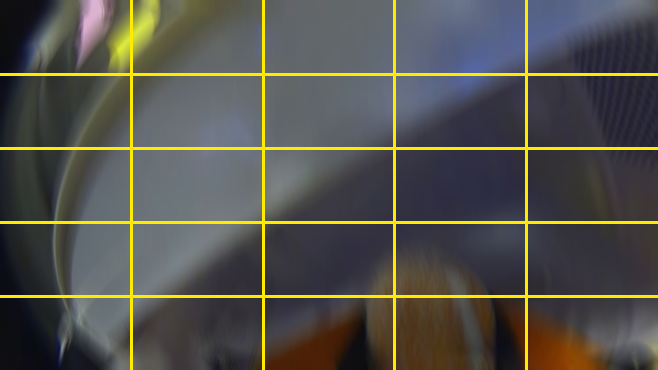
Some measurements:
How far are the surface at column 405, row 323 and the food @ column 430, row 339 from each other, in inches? 0.5
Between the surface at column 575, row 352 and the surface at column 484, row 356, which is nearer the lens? surface at column 575, row 352
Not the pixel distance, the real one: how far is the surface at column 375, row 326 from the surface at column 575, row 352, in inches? 3.4
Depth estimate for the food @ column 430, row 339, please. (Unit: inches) 3.8
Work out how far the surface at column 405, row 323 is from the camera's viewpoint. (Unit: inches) 4.1
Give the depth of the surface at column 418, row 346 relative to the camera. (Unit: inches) 3.8
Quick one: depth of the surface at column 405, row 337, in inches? 4.0
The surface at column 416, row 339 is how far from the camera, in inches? 3.9
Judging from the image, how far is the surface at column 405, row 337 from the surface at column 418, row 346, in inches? 0.3
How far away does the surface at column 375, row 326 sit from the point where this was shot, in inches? 4.4
